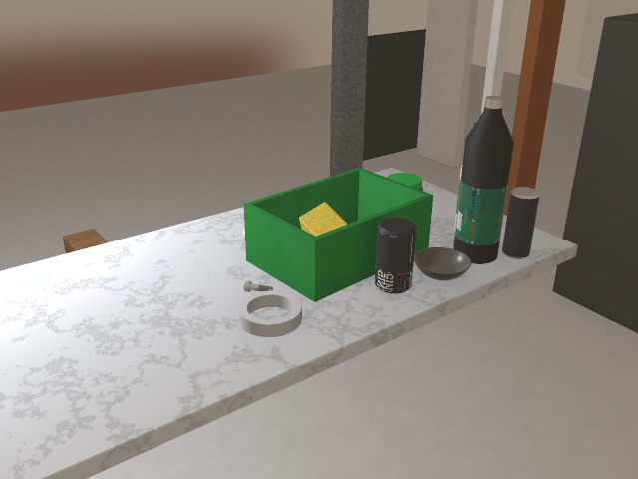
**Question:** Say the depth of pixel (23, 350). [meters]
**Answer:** About 1.01 metres.

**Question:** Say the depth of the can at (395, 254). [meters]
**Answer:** About 1.13 metres.

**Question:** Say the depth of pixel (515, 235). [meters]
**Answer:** About 1.26 metres.

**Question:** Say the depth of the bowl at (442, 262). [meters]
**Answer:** About 1.26 metres.

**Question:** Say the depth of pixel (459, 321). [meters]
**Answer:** About 2.44 metres.

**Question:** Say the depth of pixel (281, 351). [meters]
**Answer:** About 1.01 metres.

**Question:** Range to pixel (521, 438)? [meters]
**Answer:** About 1.89 metres.

